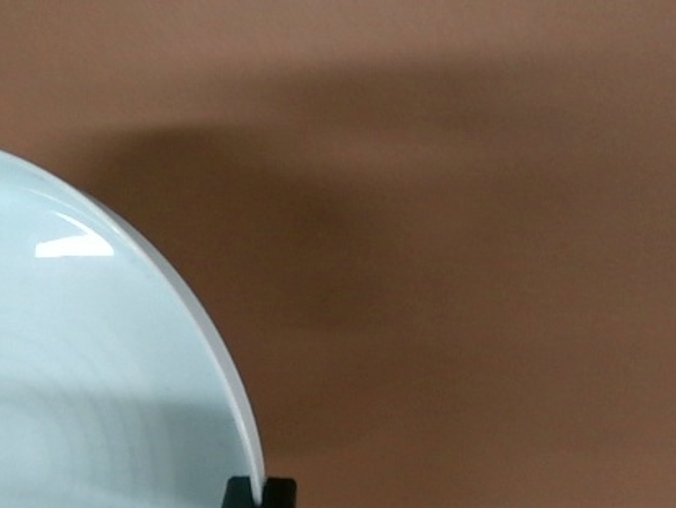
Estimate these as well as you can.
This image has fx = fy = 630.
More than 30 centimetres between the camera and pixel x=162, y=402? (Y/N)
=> N.
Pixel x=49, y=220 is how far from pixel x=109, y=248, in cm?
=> About 2.0 centimetres.
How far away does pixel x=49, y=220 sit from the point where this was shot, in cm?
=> About 16.9 centimetres.
